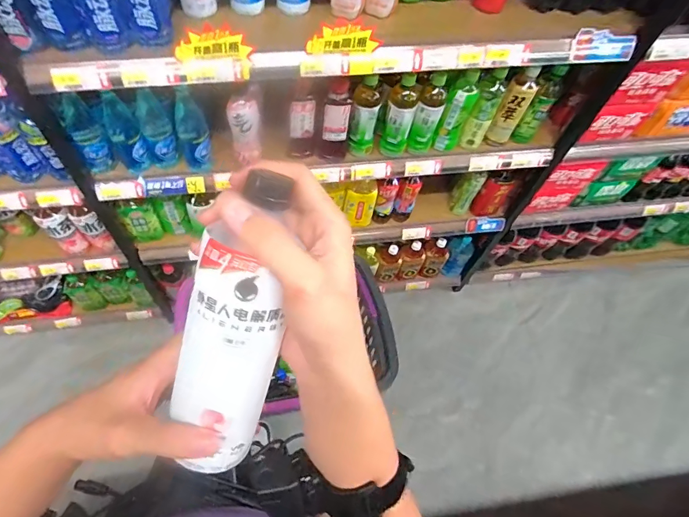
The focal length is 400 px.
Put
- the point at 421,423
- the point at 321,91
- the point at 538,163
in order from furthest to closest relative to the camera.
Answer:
1. the point at 421,423
2. the point at 538,163
3. the point at 321,91

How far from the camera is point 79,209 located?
0.990m

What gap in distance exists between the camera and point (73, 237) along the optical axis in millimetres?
1063

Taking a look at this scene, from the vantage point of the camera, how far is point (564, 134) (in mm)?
1106

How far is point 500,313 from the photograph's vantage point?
187.8 centimetres

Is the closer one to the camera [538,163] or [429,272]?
[538,163]

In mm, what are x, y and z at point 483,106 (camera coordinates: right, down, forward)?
(327, -361, 992)

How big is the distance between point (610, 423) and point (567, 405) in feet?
0.732

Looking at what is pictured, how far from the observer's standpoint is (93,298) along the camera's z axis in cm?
138.9

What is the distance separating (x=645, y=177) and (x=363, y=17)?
108.7cm

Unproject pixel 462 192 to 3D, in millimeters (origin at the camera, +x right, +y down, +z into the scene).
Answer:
(361, -205, 1293)

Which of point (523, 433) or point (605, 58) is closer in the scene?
point (605, 58)

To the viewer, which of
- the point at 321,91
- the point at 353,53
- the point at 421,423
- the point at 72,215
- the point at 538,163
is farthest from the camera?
the point at 421,423

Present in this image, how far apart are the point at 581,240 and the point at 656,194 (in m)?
0.283

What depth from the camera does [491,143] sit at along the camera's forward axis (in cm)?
108.9

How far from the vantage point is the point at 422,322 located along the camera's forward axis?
168.7 centimetres

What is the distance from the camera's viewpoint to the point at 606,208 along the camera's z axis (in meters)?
1.491

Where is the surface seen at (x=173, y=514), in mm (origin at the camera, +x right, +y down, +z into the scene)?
(-166, 248, 378)

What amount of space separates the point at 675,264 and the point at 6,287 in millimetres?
2923

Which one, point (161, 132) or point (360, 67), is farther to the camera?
point (161, 132)

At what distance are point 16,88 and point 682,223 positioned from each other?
2191 millimetres

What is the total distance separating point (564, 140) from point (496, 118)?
0.710 feet

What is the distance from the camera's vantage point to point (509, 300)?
191.3 cm
